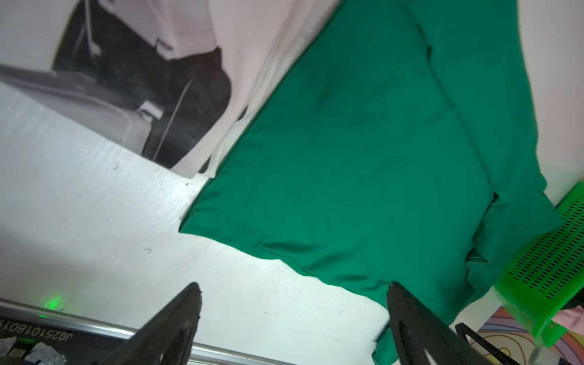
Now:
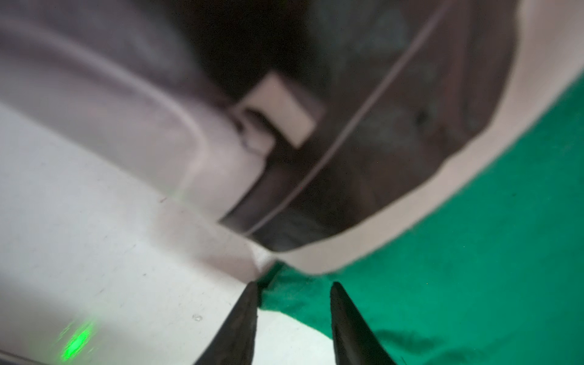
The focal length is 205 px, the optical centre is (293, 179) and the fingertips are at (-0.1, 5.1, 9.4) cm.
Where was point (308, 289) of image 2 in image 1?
[216, 215]
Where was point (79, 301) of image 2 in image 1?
[62, 246]
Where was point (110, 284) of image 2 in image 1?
[84, 230]
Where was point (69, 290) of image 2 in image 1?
[55, 238]
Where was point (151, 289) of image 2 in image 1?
[112, 231]
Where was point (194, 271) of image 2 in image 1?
[141, 214]
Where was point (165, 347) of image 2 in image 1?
[126, 279]
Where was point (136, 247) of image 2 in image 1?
[100, 200]
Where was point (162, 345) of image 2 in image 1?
[124, 277]
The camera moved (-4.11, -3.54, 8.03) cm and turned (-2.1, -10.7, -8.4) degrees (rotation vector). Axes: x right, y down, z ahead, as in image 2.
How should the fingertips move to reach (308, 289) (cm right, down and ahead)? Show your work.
Match in image 1: (216, 215)
Lens distortion: small
Without the rotation = (216, 215) rotated by (2.1, 10.7, 8.4) degrees = (254, 197)
Parallax in y = 197 - 289 = -92 px
Pixels from centre = 197 - 179 = 18 px
Depth = (focal length · move down - pixels from centre · move ahead) / parallax = (205 · (-3.54) - 18 · 8.03) / (-92) = (-725.7 - 144.54) / (-92) = -870.24 / (-92) = 9.5 cm
Right of the camera ≈ 0.7 cm
Down from the camera ≈ 4.7 cm
From the fingertips = (right, down, depth) - fingertips = (0.7, 4.7, 9.5) - (-0.1, 5.1, 9.4) = (0.8, -0.4, 0.1) cm
Is that point where the fingertips would close? yes
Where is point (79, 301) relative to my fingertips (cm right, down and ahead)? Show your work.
Match in image 1: (62, 246)
Lens distortion: small
Without the rotation = (62, 246) rotated by (2.1, 10.7, 8.4) degrees = (131, 202)
Parallax in y = 202 - 301 = -99 px
Pixels from centre = 202 - 179 = 23 px
Depth = (focal length · move down - pixels from centre · move ahead) / parallax = (205 · (-3.54) - 23 · 8.03) / (-99) = (-725.7 - 184.69) / (-99) = -910.39 / (-99) = 9.2 cm
Right of the camera ≈ -9.6 cm
Down from the camera ≈ 5.1 cm
From the fingertips = (right, down, depth) - fingertips = (-9.6, 5.1, 9.2) - (-0.1, 5.1, 9.4) = (-9.5, 0.0, -0.2) cm
Is that point where the fingertips would close? no
